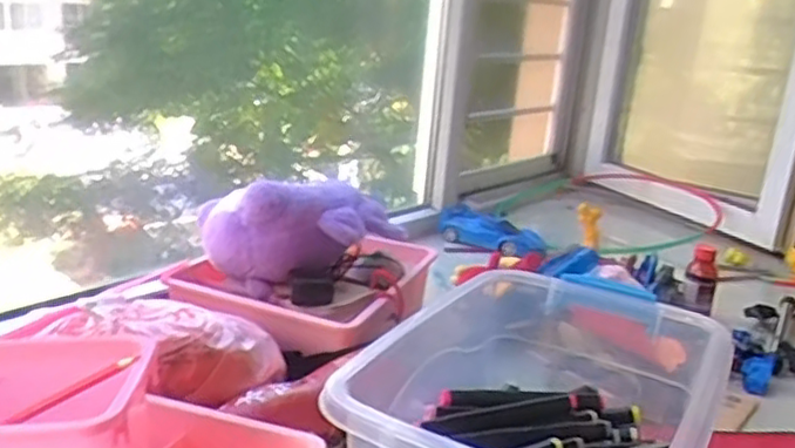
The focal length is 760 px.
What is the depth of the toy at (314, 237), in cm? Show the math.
Edges: (215, 266), (373, 199)
Actual size ~ 19.9 cm
Apparent size = sqrt((373 - 215)**2 + (266 - 199)**2) = 172 px
Depth = focal length * actual size / apparent size = 760 * 19.9 / 172 = 87.9 cm
